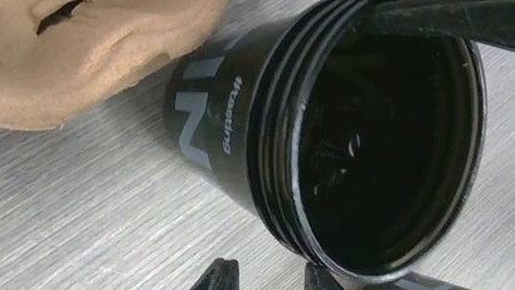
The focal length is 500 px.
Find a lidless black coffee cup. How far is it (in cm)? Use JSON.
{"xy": [343, 133], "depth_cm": 20.1}
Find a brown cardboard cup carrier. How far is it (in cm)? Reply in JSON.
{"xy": [23, 10], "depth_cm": 16.2}
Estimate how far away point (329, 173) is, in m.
0.203
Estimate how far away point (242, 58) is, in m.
0.151
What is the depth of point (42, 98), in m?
0.130
